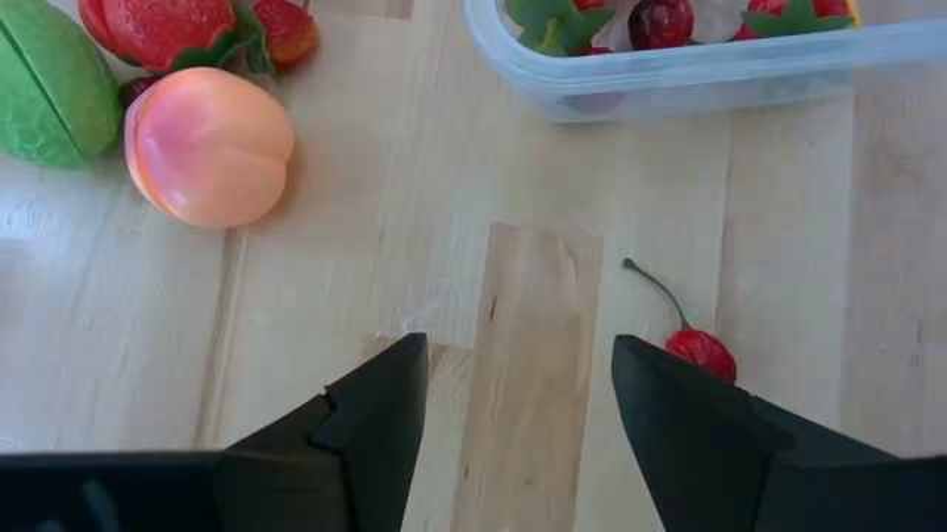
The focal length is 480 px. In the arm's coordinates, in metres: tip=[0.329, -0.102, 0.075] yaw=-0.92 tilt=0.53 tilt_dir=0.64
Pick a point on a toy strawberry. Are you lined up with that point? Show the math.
Toy strawberry: pixel (166, 36)
Where the gripper would land: (505, 356)
Offset right in the picture ≈ -0.118 m
Offset up in the picture ≈ 0.110 m
Picture right, in the arm's axes = (cos(yaw), sin(yaw)) = (cos(-0.92), sin(-0.92)) = (0.606, -0.796)
Picture up, in the arm's axes = (-sin(yaw), cos(yaw)) = (0.796, 0.606)
Move = offset right × picture right + offset up × picture up = -0.118 × (0.606, -0.796) + 0.110 × (0.796, 0.606) = (0.016, 0.161) m
Goal = tip + move = (0.329, -0.102) + (0.016, 0.161) = (0.345, 0.059) m
Distance to move = √(0.016² + 0.161²) = 0.162 m
Lined up (within 0.02 m)? 0.162 ≥ 0.02, so no
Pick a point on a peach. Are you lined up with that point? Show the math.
Peach: pixel (209, 127)
Where the gripper would land: (505, 356)
Offset right in the picture ≈ -0.095 m
Offset up in the picture ≈ 0.071 m
Picture right, in the arm's axes = (cos(yaw), sin(yaw)) = (cos(-0.92), sin(-0.92)) = (0.606, -0.796)
Picture up, in the arm's axes = (-sin(yaw), cos(yaw)) = (0.796, 0.606)
Move = offset right × picture right + offset up × picture up = -0.095 × (0.606, -0.796) + 0.071 × (0.796, 0.606) = (-0.001, 0.119) m
Goal = tip + move = (0.329, -0.102) + (-0.001, 0.119) = (0.328, 0.017) m
Distance to move = √((-0.001)² + 0.119²) = 0.119 m
Lined up (within 0.02 m)? 0.119 ≥ 0.02, so no
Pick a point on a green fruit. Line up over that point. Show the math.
Green fruit: pixel (61, 111)
Where the gripper would land: (505, 356)
Offset right in the picture ≈ -0.152 m
Offset up in the picture ≈ 0.082 m
Picture right, in the arm's axes = (cos(yaw), sin(yaw)) = (cos(-0.92), sin(-0.92)) = (0.606, -0.796)
Picture up, in the arm's axes = (-sin(yaw), cos(yaw)) = (0.796, 0.606)
Move = offset right × picture right + offset up × picture up = -0.152 × (0.606, -0.796) + 0.082 × (0.796, 0.606) = (-0.027, 0.171) m
Goal = tip + move = (0.329, -0.102) + (-0.027, 0.171) = (0.302, 0.069) m
Distance to move = √((-0.027)² + 0.171²) = 0.173 m
Lined up before moving (within 0.02 m)? 0.173 ≥ 0.02, so no
